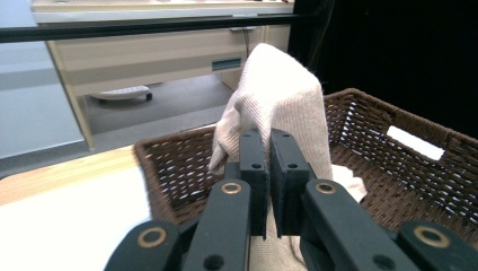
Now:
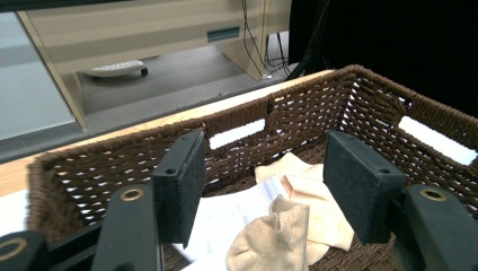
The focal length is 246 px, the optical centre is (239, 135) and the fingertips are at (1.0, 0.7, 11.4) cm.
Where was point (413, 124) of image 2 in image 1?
[397, 132]
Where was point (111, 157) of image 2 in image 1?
[181, 146]
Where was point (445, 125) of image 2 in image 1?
[420, 131]
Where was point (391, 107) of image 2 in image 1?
[381, 119]
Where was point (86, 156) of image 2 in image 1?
[166, 143]
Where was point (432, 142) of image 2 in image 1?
[412, 145]
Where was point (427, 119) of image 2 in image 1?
[408, 127]
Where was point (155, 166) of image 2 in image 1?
[207, 158]
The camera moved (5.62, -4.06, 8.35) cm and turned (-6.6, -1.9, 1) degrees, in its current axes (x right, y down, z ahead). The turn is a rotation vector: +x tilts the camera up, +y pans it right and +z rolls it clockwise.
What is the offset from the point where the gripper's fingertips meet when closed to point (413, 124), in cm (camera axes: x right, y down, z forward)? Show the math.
Match in image 1: (397, 132)
Lens distortion: small
With the camera's turn undone = (397, 132) rotated by (6.6, 1.9, -1) degrees = (410, 100)
Parallax in y = 100 - 124 = -24 px
Pixels from centre = 100 - 135 = -35 px
Depth = (focal length * move down - pixels from centre * move ahead) / parallax = (246 * (-4.06) - (-35) * 8.35) / (-24) = (-998.76 - (-292.25)) / (-24) = -706.51 / (-24) = 29.4 cm
Right of the camera ≈ 21.0 cm
Down from the camera ≈ -1.3 cm
From the fingertips = (right, down, depth) - fingertips = (21.0, -1.3, 29.4) - (1.0, 0.7, 11.4) = (20.0, -2.0, 18.0) cm
Would the fingertips close on that exact spot? no
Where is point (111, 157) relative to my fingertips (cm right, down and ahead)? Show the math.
Match in image 1: (181, 146)
Lens distortion: small
With the camera's turn undone = (181, 146) rotated by (6.6, 1.9, -1) degrees = (189, 119)
Parallax in x = 189 - 111 = 78 px
Pixels from centre = 189 - 239 = -50 px
Depth = (focal length * move right - pixels from centre * move ahead) / parallax = (246 * 5.62 - (-50) * 8.35) / 78 = (1382.52 - (-417.5)) / 78 = 1800.02 / 78 = 23.1 cm
Right of the camera ≈ -12.2 cm
Down from the camera ≈ 2.1 cm
From the fingertips = (right, down, depth) - fingertips = (-12.2, 2.1, 23.1) - (1.0, 0.7, 11.4) = (-13.2, 1.4, 11.7) cm
Would the fingertips close on that exact spot? no
